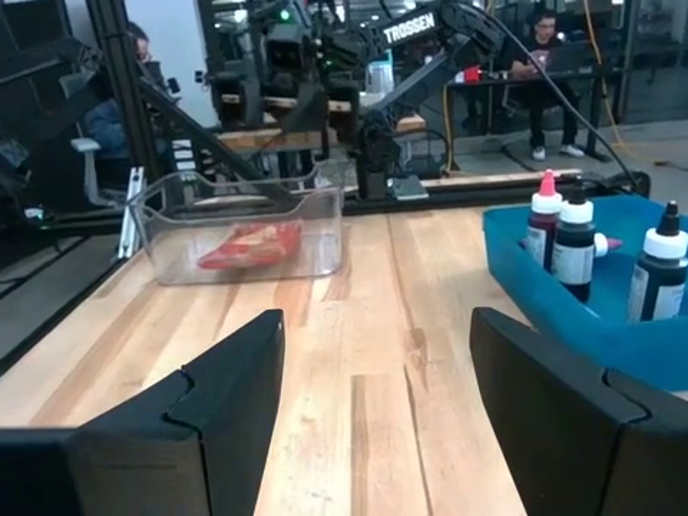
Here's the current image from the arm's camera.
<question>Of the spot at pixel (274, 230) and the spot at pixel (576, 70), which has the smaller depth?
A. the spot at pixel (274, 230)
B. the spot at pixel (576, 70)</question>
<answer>A.</answer>
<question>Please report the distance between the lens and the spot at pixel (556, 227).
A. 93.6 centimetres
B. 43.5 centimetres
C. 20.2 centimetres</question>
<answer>B.</answer>
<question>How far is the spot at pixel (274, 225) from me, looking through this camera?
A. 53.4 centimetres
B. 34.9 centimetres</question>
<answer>A.</answer>
